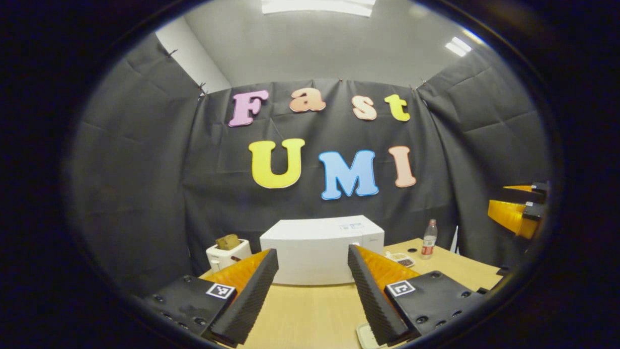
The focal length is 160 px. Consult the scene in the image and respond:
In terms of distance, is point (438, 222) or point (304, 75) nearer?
point (438, 222)

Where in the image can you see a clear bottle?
(429, 238)

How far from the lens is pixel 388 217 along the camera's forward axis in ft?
3.08

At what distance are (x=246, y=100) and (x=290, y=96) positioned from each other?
36.7cm

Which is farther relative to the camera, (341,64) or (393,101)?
(341,64)

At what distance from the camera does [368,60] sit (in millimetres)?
1831

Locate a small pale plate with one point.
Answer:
(365,337)

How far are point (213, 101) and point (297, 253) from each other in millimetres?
1428

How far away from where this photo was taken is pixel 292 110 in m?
1.10

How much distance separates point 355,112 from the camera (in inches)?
43.33

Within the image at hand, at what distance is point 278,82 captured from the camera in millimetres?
1191

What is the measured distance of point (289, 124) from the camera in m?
1.07

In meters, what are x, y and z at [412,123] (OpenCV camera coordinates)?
(0.864, -0.495, 1.099)

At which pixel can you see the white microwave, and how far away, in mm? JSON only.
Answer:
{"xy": [320, 238], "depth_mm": 506}

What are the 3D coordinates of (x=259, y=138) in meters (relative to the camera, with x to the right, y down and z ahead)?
(-0.340, -0.280, 1.031)

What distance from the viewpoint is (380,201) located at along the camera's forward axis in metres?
0.97

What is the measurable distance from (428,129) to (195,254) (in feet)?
6.90

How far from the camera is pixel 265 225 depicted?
913mm

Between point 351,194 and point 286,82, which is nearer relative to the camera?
point 351,194

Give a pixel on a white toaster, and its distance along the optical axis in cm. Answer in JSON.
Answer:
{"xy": [225, 254], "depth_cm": 52.2}

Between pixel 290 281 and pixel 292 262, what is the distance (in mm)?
124
